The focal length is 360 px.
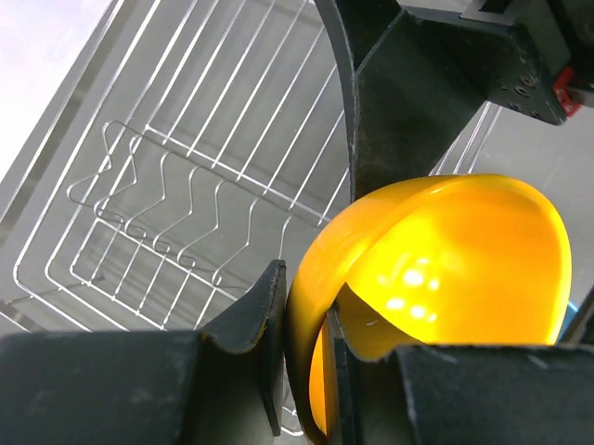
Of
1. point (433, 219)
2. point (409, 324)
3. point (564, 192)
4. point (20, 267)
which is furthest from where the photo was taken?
point (20, 267)

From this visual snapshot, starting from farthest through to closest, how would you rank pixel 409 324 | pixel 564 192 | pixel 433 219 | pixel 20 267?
pixel 20 267
pixel 564 192
pixel 409 324
pixel 433 219

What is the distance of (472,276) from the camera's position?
6.10 inches

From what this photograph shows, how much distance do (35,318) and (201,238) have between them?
0.213m

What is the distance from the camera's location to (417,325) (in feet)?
0.548

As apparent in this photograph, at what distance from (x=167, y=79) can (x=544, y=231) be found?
38.8 centimetres

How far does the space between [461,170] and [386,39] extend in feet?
0.853

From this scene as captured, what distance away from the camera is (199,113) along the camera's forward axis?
38.5 cm

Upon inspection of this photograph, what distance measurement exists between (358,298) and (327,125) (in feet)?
0.975

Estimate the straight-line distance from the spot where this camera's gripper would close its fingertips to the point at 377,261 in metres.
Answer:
0.032

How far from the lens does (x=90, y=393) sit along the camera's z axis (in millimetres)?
31

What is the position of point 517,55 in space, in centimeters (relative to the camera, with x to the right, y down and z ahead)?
(6.2, -4.8, 10.3)

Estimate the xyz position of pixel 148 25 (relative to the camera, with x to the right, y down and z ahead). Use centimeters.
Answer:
(-17.3, -22.4, 40.6)

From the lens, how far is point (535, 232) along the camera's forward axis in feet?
0.415

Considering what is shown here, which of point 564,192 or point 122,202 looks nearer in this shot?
point 564,192

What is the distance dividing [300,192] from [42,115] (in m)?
0.324

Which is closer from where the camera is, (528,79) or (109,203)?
(528,79)

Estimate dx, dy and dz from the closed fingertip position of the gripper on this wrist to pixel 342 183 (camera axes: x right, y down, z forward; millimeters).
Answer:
(39, -59, 214)

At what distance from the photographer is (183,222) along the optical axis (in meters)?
0.384

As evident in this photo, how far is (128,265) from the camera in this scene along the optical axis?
1.256 ft

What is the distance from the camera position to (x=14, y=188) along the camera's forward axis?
0.418m

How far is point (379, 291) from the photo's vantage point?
0.159 meters

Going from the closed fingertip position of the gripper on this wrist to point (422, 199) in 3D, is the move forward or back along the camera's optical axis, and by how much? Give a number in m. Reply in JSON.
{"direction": "back", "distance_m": 0.052}

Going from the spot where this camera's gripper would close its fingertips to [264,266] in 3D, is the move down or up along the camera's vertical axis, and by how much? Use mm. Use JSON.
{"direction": "down", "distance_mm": 25}

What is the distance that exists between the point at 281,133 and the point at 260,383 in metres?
0.338

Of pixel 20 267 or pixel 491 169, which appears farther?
pixel 20 267

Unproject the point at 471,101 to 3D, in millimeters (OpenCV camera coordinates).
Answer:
(71, -50, 149)
